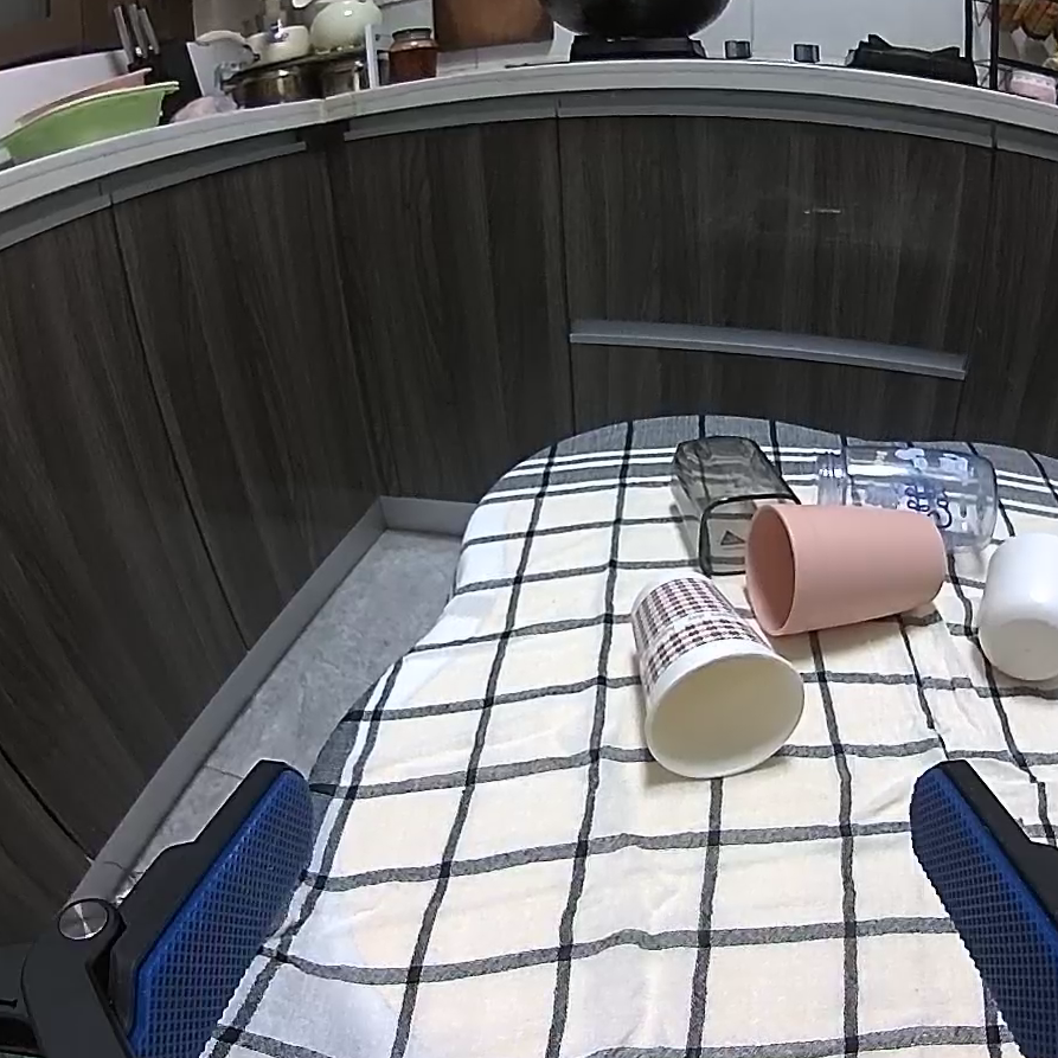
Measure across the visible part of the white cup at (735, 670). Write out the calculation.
Actual span ≈ 6.4 cm
Edge pixels: (642, 682), (788, 664)
Apparent span = √((788 − 642)² + (682 − 664)²) = 147 px
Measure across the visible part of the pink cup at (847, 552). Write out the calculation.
Actual span ≈ 6.5 cm
Edge pixels: (847, 506), (847, 623)
Apparent span = 623 − 506 = 117 px
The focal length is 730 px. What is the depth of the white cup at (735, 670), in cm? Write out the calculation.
Depth = focal length × actual span ÷ apparent span = 730 × 6.4 ÷ 147 = 31.8 cm
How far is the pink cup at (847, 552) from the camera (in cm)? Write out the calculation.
Depth = focal length × actual span ÷ apparent span = 730 × 6.5 ÷ 117 = 40.6 cm
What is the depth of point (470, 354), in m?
1.102
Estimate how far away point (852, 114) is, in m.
0.766
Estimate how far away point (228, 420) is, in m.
0.862
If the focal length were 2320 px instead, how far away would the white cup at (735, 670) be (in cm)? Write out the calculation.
Depth = focal length × actual span ÷ apparent span = 2320 × 6.4 ÷ 147 = 101.0 cm
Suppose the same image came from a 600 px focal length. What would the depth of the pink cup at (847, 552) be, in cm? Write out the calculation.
Depth = focal length × actual span ÷ apparent span = 600 × 6.5 ÷ 117 = 33.3 cm
